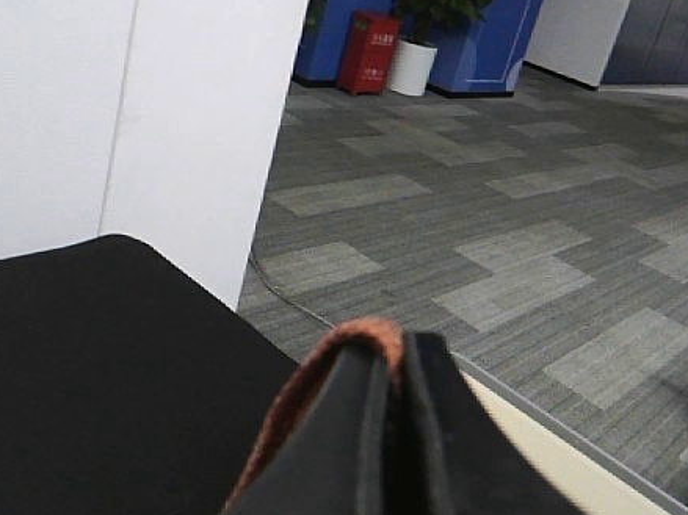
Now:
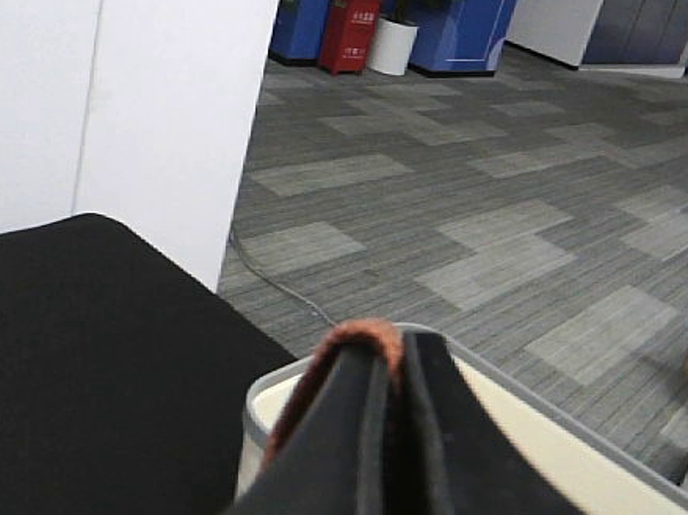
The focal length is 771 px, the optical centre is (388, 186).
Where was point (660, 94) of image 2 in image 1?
[680, 115]
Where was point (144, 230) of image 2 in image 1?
[167, 251]
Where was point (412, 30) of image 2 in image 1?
[432, 51]
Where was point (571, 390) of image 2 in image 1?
[588, 414]
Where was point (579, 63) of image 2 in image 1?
[598, 83]
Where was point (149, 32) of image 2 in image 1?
[175, 58]
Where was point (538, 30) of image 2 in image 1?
[557, 51]
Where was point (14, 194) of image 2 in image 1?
[43, 216]
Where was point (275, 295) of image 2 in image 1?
[293, 314]
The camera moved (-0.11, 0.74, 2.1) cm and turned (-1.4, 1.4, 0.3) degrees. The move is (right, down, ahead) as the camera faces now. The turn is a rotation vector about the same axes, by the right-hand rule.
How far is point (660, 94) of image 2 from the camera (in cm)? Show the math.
In image 1: (680, 115)
Lens distortion: small
Corrected for the turn = (680, 115) rotated by (1.4, -1.4, -0.3) degrees = (659, 95)
Disparity in x = 659 - 660 = -1 px, too small to triangulate
Depth by eye: about 699.8 cm
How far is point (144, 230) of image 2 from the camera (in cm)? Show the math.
In image 1: (167, 251)
Lens distortion: small
Corrected for the turn = (167, 251) rotated by (1.4, -1.4, -0.3) degrees = (147, 234)
Disparity in y = 234 - 230 = 4 px, too small to triangulate
Depth by eye: about 138.2 cm
